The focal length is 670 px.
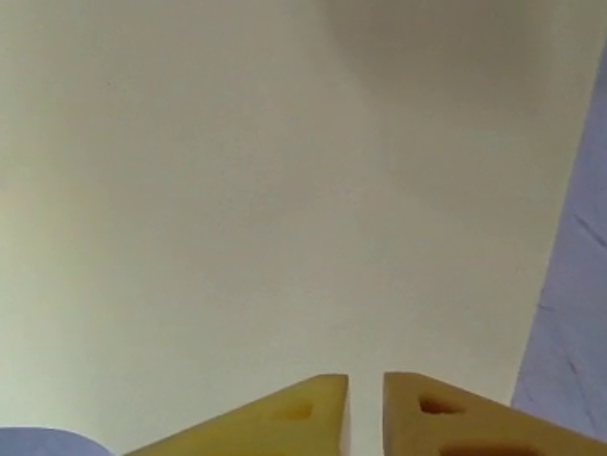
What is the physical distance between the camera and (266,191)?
0.12 meters

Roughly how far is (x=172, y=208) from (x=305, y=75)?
0.05 metres

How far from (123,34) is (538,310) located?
0.311 feet

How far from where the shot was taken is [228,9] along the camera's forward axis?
0.368 ft

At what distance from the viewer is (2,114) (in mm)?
165

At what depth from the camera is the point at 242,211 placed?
13.1 centimetres

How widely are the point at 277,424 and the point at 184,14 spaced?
0.250 feet

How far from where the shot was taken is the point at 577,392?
93 millimetres

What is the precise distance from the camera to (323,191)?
0.371 feet

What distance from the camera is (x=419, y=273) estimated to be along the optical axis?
105 mm

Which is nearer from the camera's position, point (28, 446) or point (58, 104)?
point (58, 104)

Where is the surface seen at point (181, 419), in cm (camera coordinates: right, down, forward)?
(-3.1, 4.9, 18.2)

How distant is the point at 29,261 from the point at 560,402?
147mm

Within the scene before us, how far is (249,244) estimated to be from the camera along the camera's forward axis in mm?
133

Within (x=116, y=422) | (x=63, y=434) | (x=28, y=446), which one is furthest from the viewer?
(x=28, y=446)

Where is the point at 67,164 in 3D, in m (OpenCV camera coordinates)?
(-0.056, -0.016, 0.163)

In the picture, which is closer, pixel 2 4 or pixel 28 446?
pixel 2 4

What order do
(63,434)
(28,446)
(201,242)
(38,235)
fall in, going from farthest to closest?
(28,446) > (63,434) > (38,235) > (201,242)

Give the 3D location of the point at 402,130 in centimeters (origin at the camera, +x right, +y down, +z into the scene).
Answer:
(1.5, -1.4, 9.7)

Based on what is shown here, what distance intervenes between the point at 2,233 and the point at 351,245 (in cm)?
11.8

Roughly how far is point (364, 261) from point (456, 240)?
2.0cm

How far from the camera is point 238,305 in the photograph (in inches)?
5.66

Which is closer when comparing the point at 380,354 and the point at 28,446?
the point at 380,354
